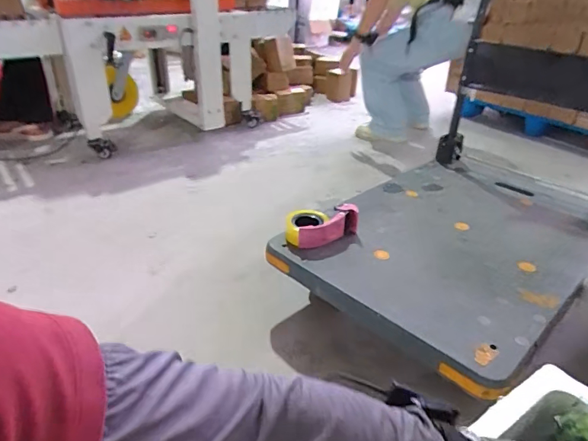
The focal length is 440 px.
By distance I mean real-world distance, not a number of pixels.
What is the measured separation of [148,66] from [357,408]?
2.36 meters

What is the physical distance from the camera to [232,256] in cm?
124.1

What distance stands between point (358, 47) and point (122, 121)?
1138 millimetres

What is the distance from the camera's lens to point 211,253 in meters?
1.25

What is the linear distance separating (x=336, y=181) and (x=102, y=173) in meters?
0.87

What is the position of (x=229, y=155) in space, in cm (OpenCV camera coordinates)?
(-26.5, -26.7, 178.6)

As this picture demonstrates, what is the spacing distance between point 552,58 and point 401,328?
0.81 m

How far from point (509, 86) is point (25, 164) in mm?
1597

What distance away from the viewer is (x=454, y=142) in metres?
1.34

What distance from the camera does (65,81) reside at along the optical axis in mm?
1658

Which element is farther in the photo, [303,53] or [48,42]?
[303,53]

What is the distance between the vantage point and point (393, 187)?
1230 millimetres

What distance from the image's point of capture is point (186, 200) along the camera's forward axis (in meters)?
1.47

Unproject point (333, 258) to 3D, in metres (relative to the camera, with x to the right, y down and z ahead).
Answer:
(0.085, 0.083, 0.945)

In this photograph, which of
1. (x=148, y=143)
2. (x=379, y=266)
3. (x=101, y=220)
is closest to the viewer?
(x=379, y=266)

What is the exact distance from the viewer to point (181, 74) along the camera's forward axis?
2271 millimetres

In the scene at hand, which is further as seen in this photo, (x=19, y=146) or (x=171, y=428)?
(x=19, y=146)

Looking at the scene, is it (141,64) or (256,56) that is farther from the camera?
(141,64)

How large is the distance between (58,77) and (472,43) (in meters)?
1.46

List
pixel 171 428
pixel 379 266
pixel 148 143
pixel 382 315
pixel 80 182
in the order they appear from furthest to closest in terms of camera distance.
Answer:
pixel 148 143, pixel 80 182, pixel 379 266, pixel 382 315, pixel 171 428

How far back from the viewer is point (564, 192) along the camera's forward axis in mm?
1203

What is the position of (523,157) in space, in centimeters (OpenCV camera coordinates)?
(101.6, -27.7, 193.7)

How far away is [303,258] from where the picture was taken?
93.6cm
